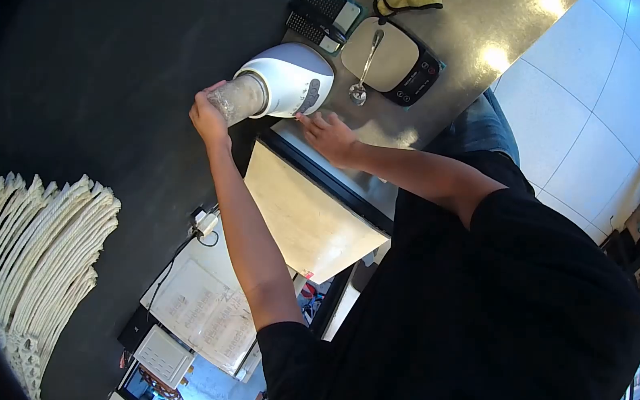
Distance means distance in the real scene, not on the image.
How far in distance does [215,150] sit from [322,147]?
23.0 cm

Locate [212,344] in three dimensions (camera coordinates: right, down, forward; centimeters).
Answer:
(-44.1, 56.7, 79.7)

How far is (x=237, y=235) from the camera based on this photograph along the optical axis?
13.90 inches

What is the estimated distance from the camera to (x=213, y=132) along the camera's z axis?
1.236 feet

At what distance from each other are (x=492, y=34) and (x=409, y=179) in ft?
1.19

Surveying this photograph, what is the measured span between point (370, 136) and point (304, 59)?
257mm

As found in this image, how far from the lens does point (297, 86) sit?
0.50 m

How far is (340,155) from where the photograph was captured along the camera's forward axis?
1.645 feet

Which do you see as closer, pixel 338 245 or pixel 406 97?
pixel 406 97

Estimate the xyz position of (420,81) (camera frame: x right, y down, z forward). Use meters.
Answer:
(0.208, -0.254, 0.452)

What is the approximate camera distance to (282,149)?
2.330ft

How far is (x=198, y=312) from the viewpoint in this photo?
84.5cm

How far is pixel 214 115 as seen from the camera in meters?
0.38

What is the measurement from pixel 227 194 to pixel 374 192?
0.50 meters

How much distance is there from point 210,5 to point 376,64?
34.9cm

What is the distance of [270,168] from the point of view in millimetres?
736

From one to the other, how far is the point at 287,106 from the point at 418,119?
30.3 centimetres

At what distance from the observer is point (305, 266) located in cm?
105.7

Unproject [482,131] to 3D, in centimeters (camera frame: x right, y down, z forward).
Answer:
(34.7, -14.9, 43.9)
